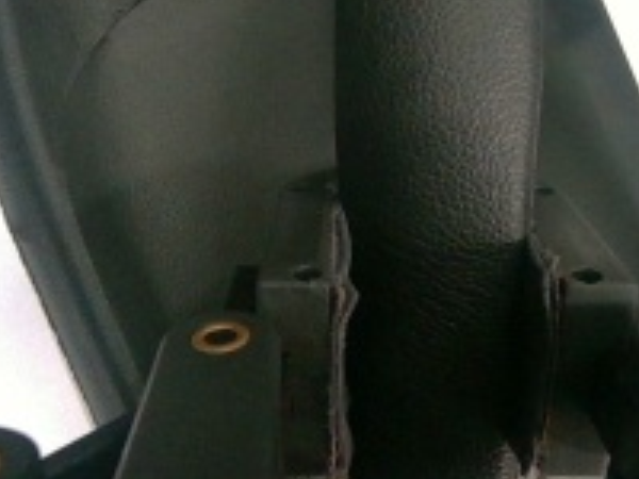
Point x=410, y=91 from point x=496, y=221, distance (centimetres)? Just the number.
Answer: 1.9
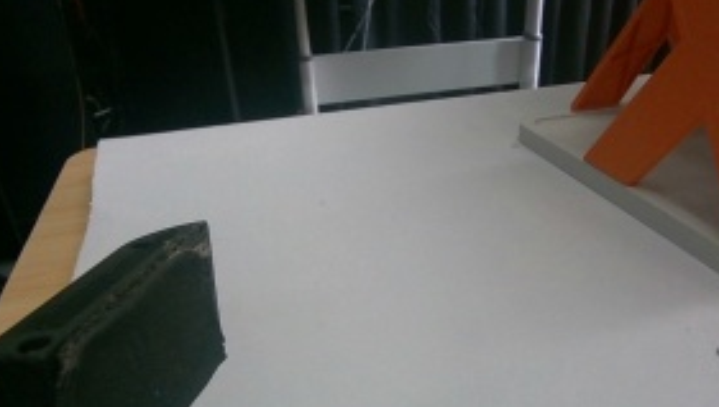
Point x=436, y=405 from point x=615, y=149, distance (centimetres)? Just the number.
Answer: 17.2
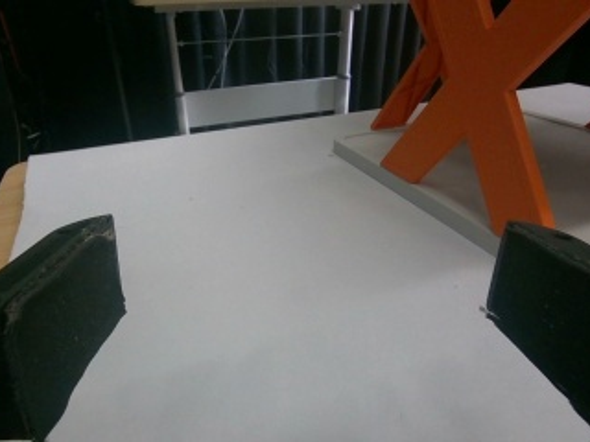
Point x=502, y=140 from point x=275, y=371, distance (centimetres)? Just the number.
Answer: 16.2
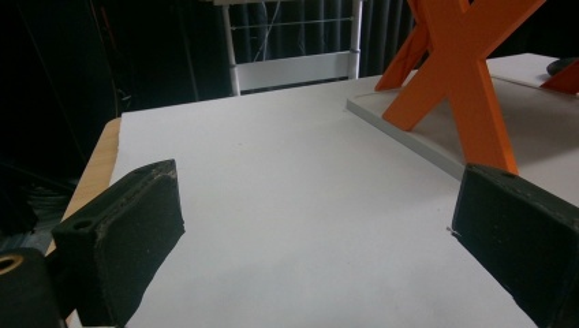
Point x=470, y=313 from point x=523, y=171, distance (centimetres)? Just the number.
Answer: 14.0
